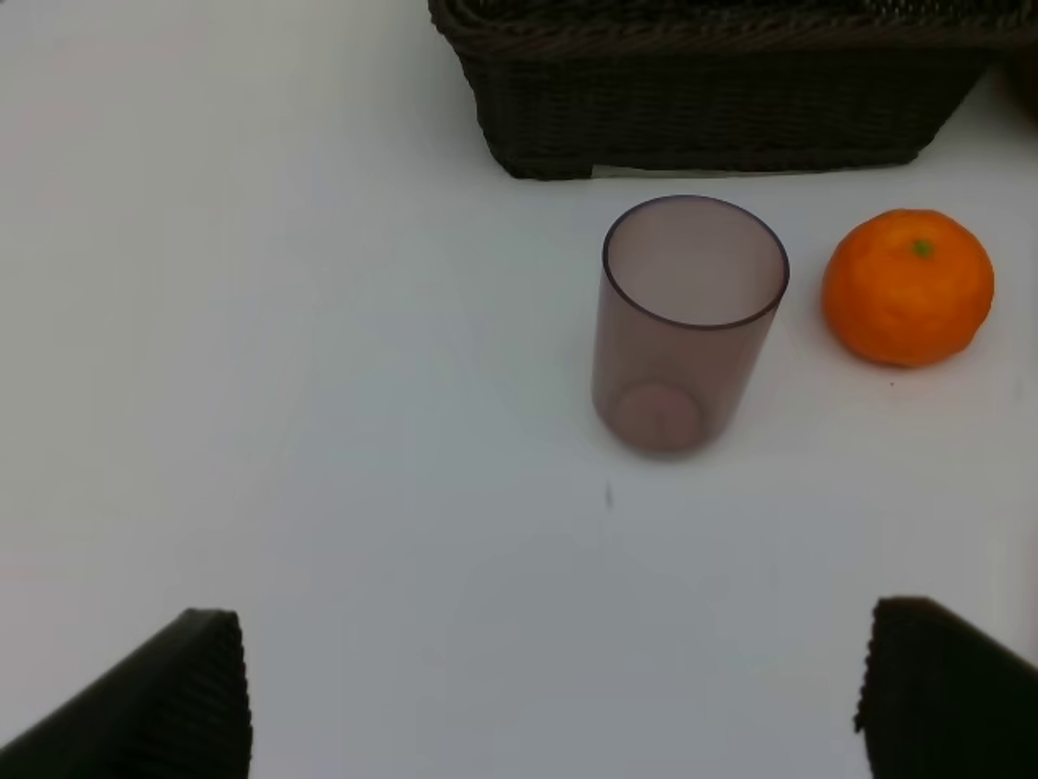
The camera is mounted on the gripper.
* **the dark brown basket at (646, 85) depth estimate (mm):** 472
* **camera-to-cup distance (mm):** 395
* **true length of the cup (mm):** 107
* **the cup span across (mm):** 63
